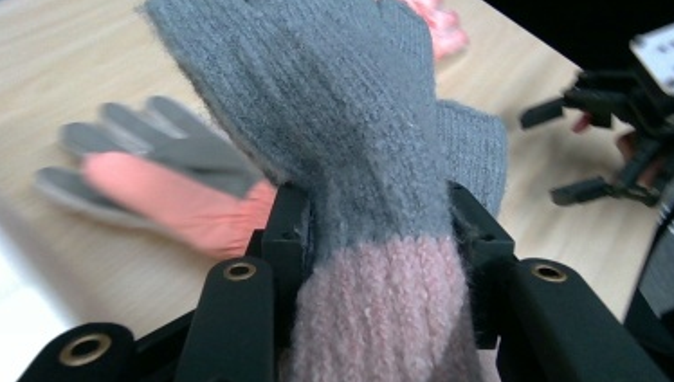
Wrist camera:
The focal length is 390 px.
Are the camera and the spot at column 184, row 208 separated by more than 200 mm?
yep
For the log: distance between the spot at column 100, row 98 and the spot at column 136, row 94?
They're about 29 mm apart.
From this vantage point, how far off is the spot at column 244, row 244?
Somewhere near 255 mm.
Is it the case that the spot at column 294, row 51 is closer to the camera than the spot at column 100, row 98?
yep
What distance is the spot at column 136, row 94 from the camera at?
Looks like 339 mm.
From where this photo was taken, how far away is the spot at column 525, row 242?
Roughly 352 mm from the viewpoint.
